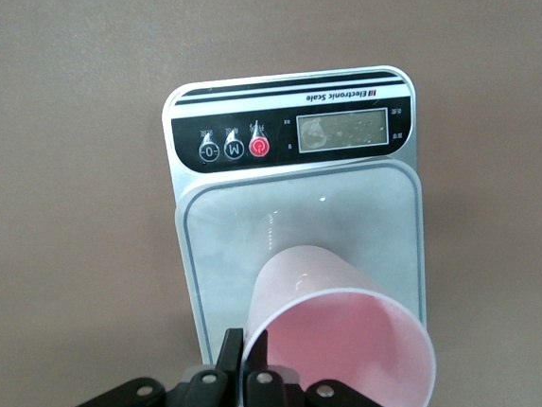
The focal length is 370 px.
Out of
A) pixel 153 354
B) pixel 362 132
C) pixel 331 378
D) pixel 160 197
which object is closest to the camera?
pixel 331 378

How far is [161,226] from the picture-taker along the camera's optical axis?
240mm

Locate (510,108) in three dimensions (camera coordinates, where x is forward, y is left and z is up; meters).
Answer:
(0.240, -0.156, 0.062)

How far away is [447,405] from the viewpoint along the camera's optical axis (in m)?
0.284

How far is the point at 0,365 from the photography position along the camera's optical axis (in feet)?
0.823

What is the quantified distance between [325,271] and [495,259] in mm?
168

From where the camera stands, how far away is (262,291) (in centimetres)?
17.5

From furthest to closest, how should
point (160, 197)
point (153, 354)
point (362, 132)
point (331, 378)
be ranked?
point (153, 354)
point (160, 197)
point (362, 132)
point (331, 378)

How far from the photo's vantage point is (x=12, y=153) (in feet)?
0.733

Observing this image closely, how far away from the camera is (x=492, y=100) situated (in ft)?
0.782

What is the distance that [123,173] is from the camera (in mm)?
231

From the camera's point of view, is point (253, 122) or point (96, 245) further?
point (96, 245)

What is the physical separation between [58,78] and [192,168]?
0.099 metres

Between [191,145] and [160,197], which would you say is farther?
[160,197]

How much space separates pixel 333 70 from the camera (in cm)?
22.7

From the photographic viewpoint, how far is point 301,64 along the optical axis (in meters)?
0.225

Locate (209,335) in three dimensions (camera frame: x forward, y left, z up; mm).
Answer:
(232, 39, -84)

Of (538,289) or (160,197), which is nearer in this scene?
(160,197)

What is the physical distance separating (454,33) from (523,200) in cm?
12.3

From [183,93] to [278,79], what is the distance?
0.053 m

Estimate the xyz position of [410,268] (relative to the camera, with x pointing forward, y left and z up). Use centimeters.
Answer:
(22.0, -8.4, -3.9)

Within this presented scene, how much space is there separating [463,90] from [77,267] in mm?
277

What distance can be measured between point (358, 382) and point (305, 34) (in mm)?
197
